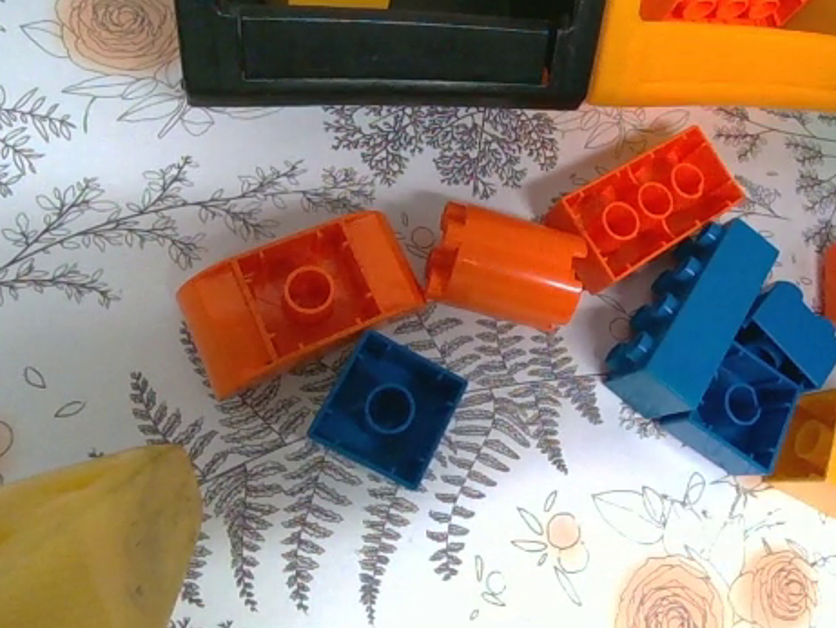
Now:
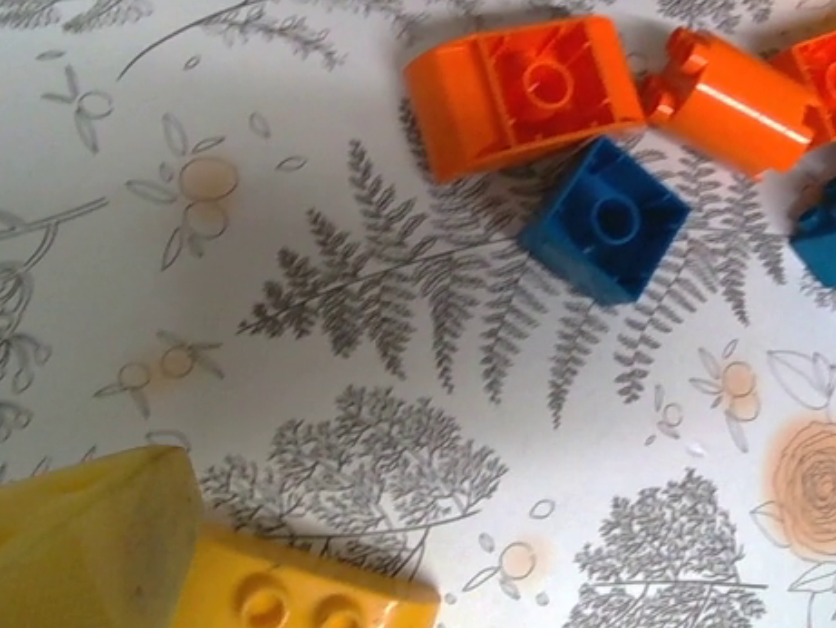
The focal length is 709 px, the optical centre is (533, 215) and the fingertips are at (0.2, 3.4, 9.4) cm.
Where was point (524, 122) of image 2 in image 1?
[289, 331]
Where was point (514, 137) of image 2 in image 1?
[274, 350]
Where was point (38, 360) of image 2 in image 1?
out of view
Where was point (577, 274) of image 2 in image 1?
[365, 467]
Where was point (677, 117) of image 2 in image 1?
[450, 291]
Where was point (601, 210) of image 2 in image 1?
[373, 403]
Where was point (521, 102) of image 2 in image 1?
[284, 312]
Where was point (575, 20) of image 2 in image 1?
[331, 223]
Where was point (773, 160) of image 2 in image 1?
[554, 312]
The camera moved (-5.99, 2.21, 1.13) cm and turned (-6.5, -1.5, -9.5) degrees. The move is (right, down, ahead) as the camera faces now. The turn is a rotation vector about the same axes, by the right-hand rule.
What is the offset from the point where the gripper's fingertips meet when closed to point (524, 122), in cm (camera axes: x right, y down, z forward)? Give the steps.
Same point in image 1: (289, 331)
Lens distortion: small
With the camera's turn undone = (289, 331) rotated by (6.5, 1.5, 9.5) degrees = (303, 210)
Disparity in x = 303 - 524 = -221 px
Pixels from centre = 303 - 533 = -230 px
Depth = (focal length × move right - pixels from centre × move ahead) / disparity = (709 × (-5.99) - (-230) × 1.13) / (-221) = (-4246.91 - (-259.9)) / (-221) = -3987.01 / (-221) = 18.0 cm
Right of the camera = (x - centre x) × depth / focal length = (524 - 533) × 18.0 / 709 = -0.2 cm
Down from the camera = (y - centre y) × depth / focal length = (122 - 215) × 18.0 / 709 = -2.4 cm
Offset = (right, down, depth) - fingertips = (-0.2, -2.4, 18.0) - (0.2, 3.4, 9.4) = (-0.4, -5.8, 8.6) cm
If I closed now, would that point be between the fingertips? no
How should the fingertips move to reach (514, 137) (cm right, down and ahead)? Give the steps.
Same point in image 1: (274, 350)
Lens distortion: small
With the camera's turn undone = (274, 350) rotated by (6.5, 1.5, 9.5) degrees = (286, 226)
Disparity in x = 286 - 514 = -228 px
Pixels from centre = 286 - 533 = -247 px
Depth = (focal length × move right - pixels from centre × move ahead) / disparity = (709 × (-5.99) - (-247) × 1.13) / (-228) = (-4246.91 - (-279.11)) / (-228) = -3967.8 / (-228) = 17.4 cm
Right of the camera = (x - centre x) × depth / focal length = (514 - 533) × 17.4 / 709 = -0.5 cm
Down from the camera = (y - centre y) × depth / focal length = (137 - 215) × 17.4 / 709 = -1.9 cm
Offset = (right, down, depth) - fingertips = (-0.5, -1.9, 17.4) - (0.2, 3.4, 9.4) = (-0.7, -5.3, 8.0) cm
If I closed now, would that point be between the fingertips? no
